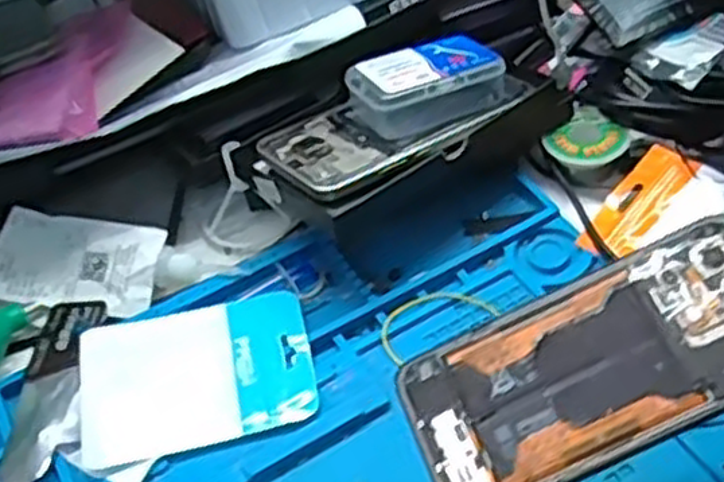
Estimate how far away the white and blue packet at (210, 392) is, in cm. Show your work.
Edges: (78, 420), (316, 371)
True span ≈ 12.8 cm
Span in the image = √((316 - 78)² + (420 - 371)²) = 243 px
Focal length ≈ 910 px
Depth = focal length × true span / span in the image = 910 × 12.8 / 243 = 47.9 cm
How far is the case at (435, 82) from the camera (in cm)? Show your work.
Edges: (352, 110), (505, 63)
True span ≈ 9.5 cm
Span in the image = √((505 - 352)² + (110 - 63)²) = 160 px
Depth = focal length × true span / span in the image = 910 × 9.5 / 160 = 54.0 cm
